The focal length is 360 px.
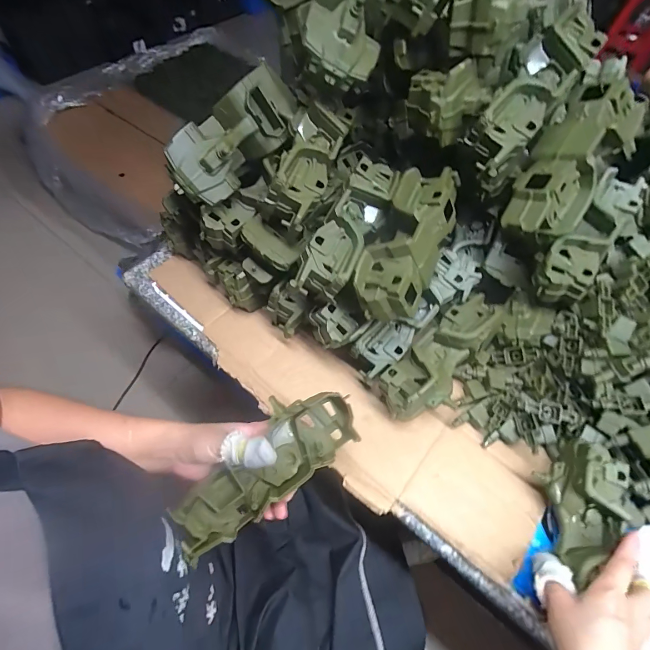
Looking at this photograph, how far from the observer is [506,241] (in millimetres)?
463

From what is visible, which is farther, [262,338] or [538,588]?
[262,338]

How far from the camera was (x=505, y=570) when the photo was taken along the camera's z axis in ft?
1.203

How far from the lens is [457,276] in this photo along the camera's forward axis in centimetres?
42.6

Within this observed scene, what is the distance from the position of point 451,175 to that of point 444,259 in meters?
0.096

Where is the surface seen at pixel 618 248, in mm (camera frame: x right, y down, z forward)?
(371, -97, 448)

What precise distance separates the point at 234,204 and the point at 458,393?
37.0 cm

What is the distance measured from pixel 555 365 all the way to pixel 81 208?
1.859 metres

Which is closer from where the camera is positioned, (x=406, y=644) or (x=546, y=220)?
(x=546, y=220)

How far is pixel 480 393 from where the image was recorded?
0.449 meters

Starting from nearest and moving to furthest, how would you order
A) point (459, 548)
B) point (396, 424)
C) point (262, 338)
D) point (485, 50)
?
point (485, 50) → point (459, 548) → point (396, 424) → point (262, 338)

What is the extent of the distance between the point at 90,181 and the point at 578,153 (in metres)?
1.769

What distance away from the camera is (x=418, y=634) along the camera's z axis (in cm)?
49.9

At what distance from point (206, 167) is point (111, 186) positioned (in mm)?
1437

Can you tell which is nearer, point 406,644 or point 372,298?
point 372,298

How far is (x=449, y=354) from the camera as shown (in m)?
0.432

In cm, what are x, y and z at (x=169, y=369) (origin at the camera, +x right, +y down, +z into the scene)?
(-55.9, 16.0, 128.7)

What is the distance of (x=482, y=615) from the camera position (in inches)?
33.42

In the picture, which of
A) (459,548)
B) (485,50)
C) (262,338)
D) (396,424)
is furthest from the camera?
(262,338)

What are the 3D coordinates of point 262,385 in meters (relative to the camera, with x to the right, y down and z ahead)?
(-0.079, 0.076, 0.454)

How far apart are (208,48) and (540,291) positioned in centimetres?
245.1

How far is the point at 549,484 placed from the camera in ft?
1.259

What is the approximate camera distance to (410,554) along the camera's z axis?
0.822 m
